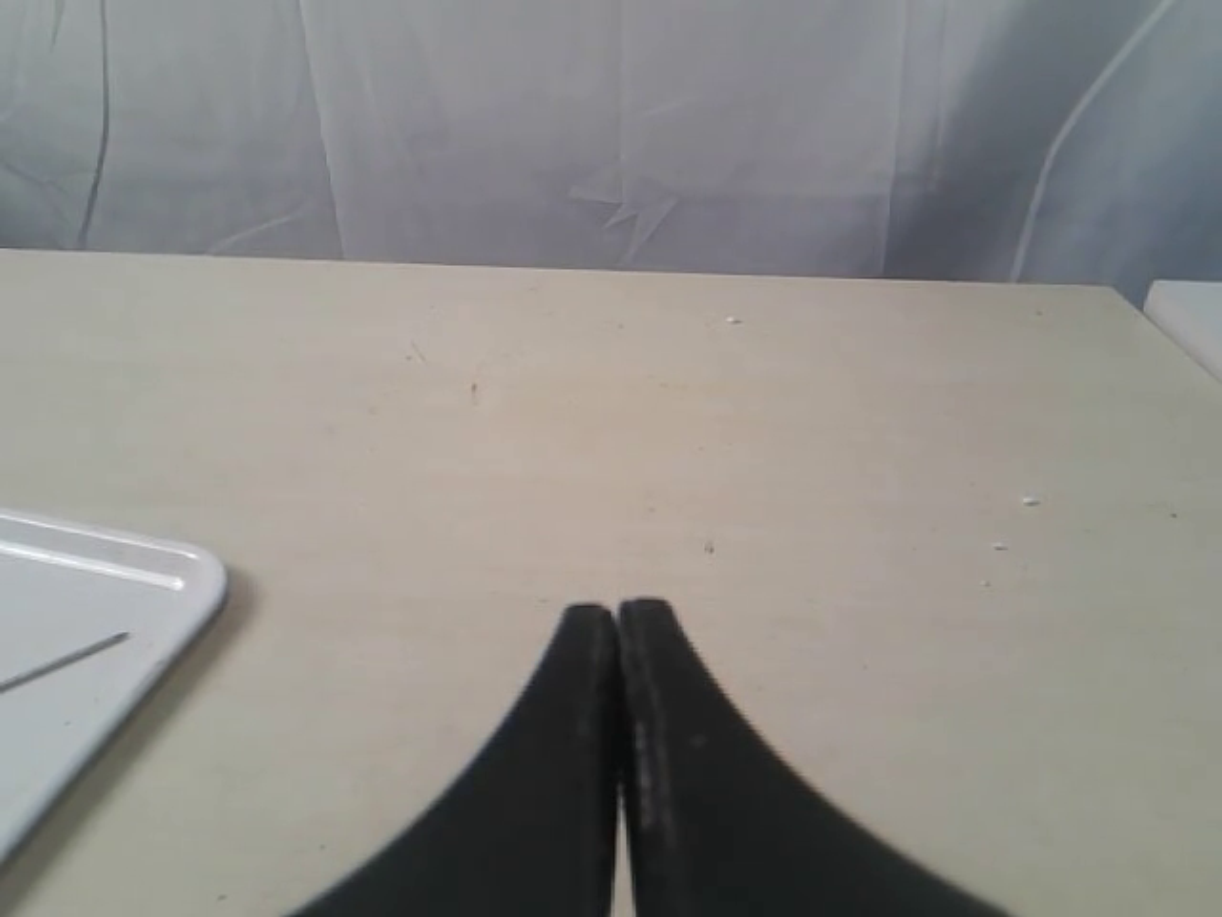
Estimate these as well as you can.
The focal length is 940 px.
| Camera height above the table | 27 centimetres. |
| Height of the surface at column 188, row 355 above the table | 0 centimetres. |
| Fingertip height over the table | 18 centimetres. |
